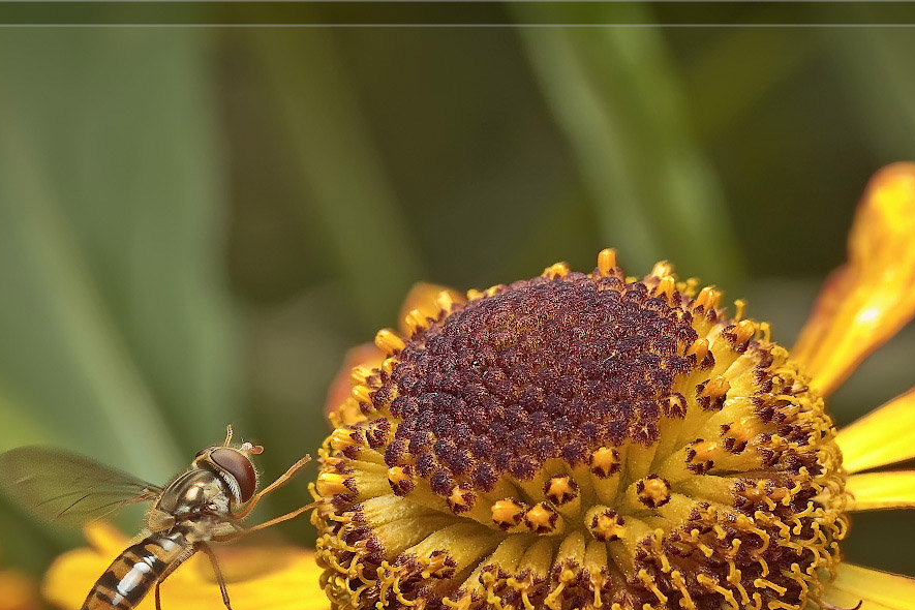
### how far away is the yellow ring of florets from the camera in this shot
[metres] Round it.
0.06 m

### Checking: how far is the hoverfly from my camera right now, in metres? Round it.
0.06 m

